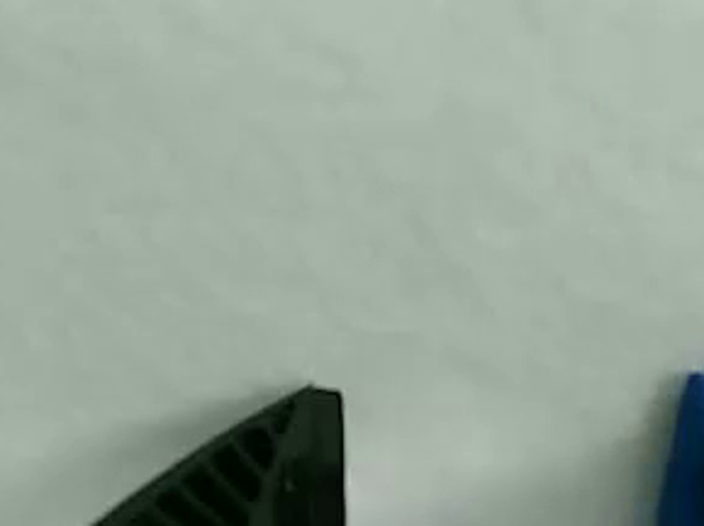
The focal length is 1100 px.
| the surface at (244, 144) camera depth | 13.4 cm |
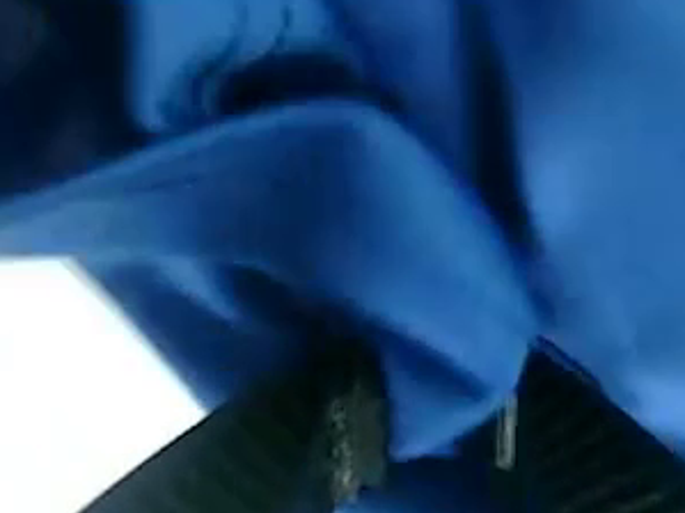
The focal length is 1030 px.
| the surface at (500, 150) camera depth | 11.8 cm |
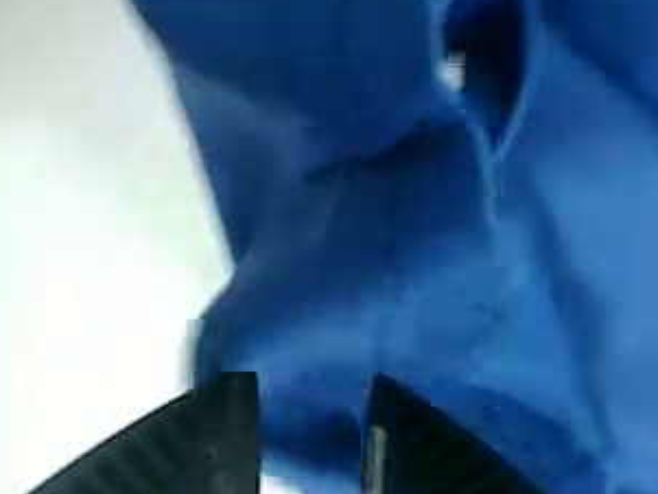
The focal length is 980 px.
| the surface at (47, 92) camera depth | 15.3 cm |
